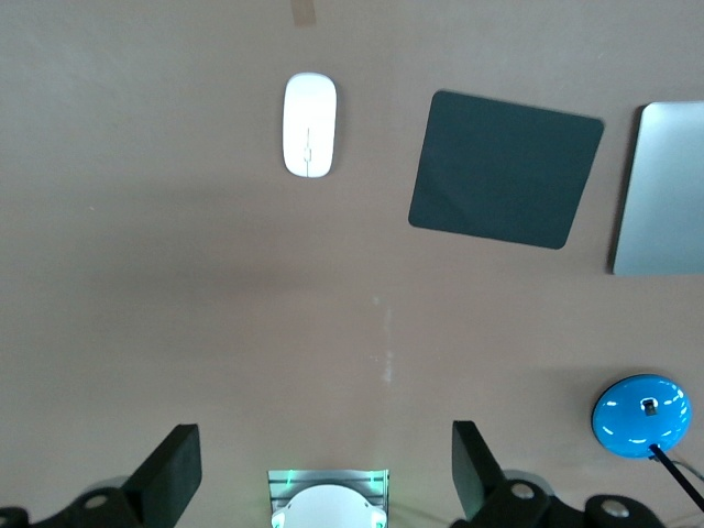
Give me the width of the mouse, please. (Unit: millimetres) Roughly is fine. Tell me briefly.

Looks like 58mm.

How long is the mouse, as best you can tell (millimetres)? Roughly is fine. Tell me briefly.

Probably 114mm.

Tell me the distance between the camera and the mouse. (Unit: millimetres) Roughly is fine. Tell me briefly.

It's roughly 481mm from the lens.

